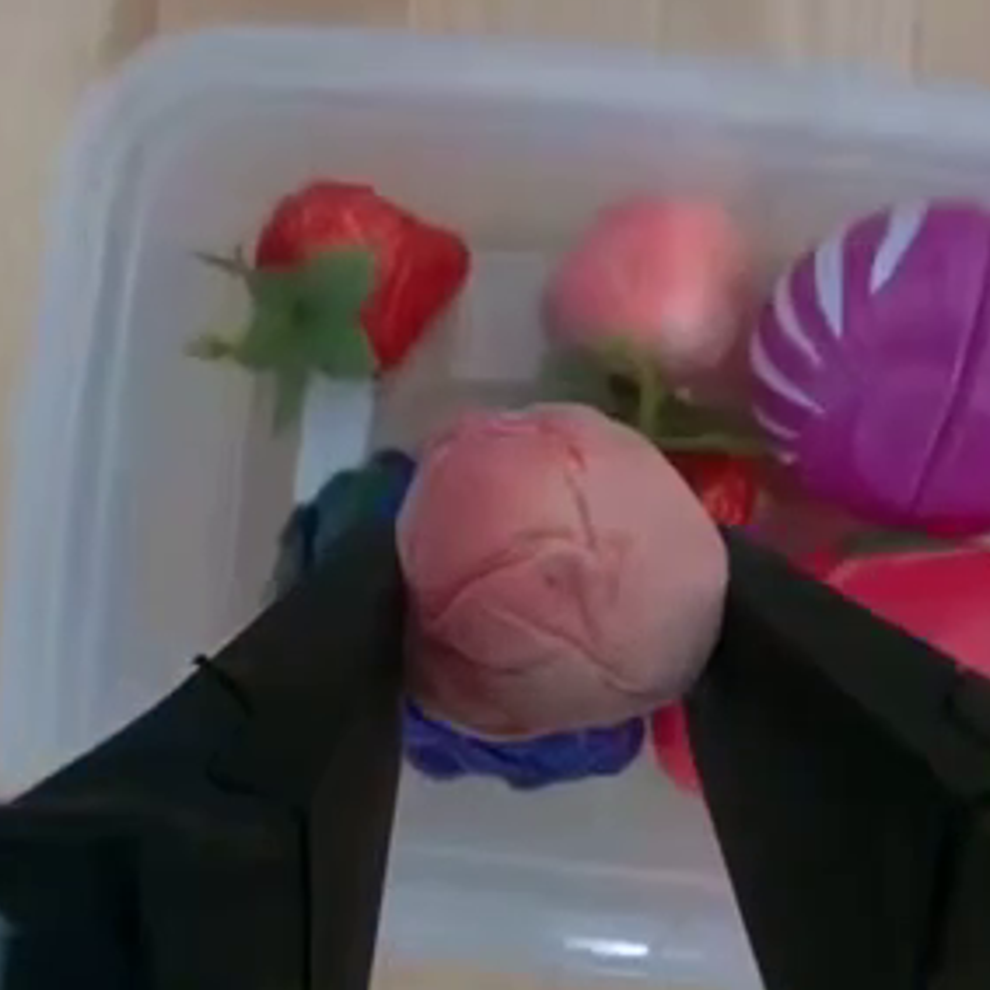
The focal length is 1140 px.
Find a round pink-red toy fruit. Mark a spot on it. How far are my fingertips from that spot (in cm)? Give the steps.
Where the fingertips would meet: at (541, 571), depth ≈ 10.9 cm
Round pink-red toy fruit: at (561, 571), depth ≈ 8.5 cm
Forward = object depth - fingertip depth = 8.5 - 10.9 = -2.4 cm
Right of the fingertips ≈ -0.1 cm
Down from the fingertips ≈ -0.4 cm
Distance = √(forward² + right² + down²) = √((-2.4)² + (-0.1)² + (-0.4)²) = 2.4 cm
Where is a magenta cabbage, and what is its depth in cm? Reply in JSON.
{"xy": [946, 365], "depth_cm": 15.9}
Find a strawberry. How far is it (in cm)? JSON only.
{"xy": [344, 267], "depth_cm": 17.2}
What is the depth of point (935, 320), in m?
0.16
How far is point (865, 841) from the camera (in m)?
0.07
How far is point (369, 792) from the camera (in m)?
0.08
